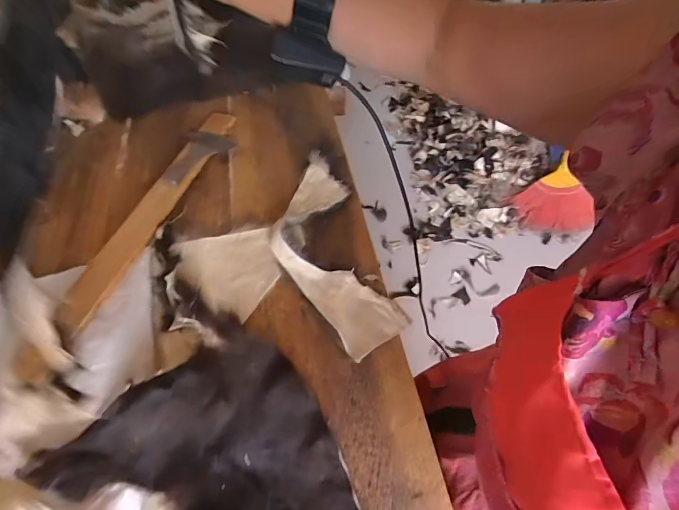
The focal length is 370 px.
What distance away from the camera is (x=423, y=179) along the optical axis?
1.744 metres

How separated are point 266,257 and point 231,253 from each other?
47 mm

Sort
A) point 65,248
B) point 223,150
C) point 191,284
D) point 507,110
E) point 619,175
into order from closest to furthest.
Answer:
point 619,175 < point 507,110 < point 191,284 < point 65,248 < point 223,150

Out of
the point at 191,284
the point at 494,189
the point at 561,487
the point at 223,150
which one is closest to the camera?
the point at 561,487

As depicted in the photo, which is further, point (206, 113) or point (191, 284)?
point (206, 113)

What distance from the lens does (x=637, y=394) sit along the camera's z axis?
0.636 feet

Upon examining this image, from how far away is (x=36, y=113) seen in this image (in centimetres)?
30.9

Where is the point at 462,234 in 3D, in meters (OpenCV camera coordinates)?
(0.524, -0.085, 1.595)

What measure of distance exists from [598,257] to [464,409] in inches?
11.24

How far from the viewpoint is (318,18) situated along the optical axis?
335 millimetres

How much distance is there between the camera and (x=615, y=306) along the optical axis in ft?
0.623

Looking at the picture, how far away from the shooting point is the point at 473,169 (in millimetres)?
1690

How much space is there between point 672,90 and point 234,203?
19.72 inches

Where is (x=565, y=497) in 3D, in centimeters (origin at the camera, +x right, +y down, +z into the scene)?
(11.7, 12.6, 19.3)

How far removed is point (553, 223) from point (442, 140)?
0.619 metres

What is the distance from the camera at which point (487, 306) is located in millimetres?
1419

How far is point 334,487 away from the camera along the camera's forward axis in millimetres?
365

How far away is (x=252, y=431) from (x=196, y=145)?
440mm

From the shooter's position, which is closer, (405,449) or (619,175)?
(619,175)

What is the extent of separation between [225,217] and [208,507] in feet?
1.192

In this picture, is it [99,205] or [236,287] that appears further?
[99,205]

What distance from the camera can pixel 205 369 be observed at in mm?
398

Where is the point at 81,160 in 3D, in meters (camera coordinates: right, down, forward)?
(-0.417, -0.153, 0.588)
